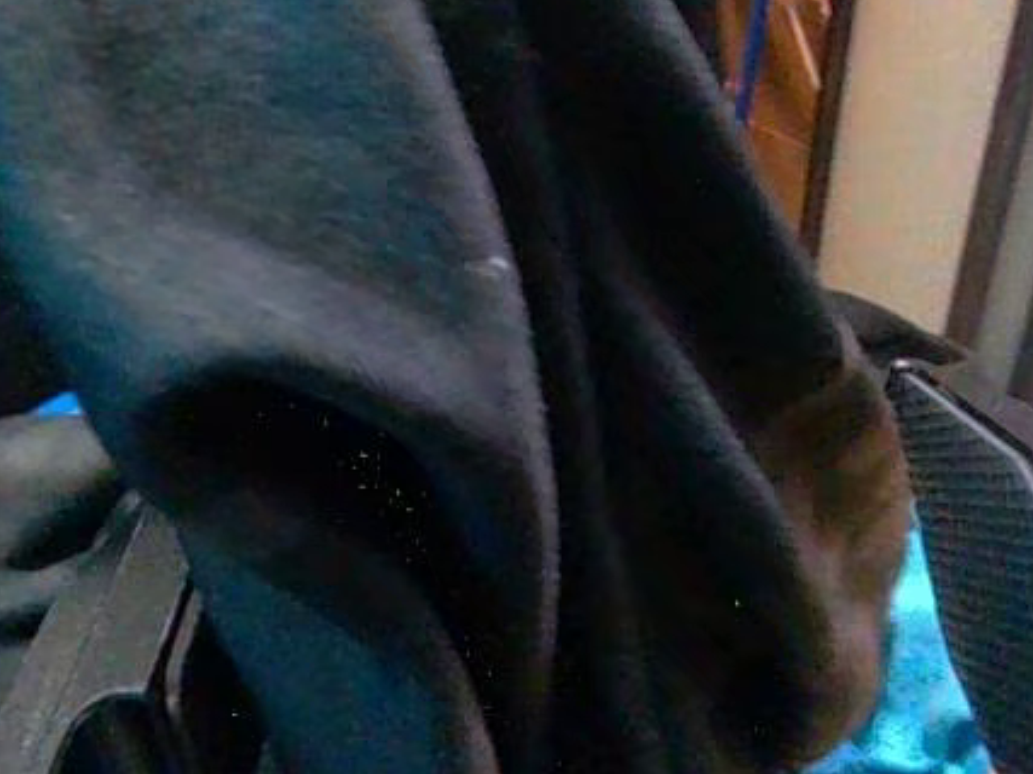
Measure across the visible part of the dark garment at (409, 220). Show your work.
True size ≈ 5.0 cm
Edges: (75, 388), (709, 70)
Apparent size = sqrt((709 - 75)^2 + (388 - 70)^2) = 709 px
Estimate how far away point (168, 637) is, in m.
0.072
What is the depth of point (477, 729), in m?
0.067
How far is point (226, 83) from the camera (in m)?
0.062
